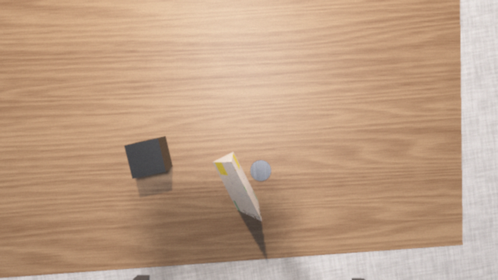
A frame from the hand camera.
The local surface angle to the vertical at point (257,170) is 90°.
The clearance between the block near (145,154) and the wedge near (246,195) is 4 cm.
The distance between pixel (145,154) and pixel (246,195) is 11 cm.
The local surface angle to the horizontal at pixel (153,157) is 0°.
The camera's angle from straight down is 5°.
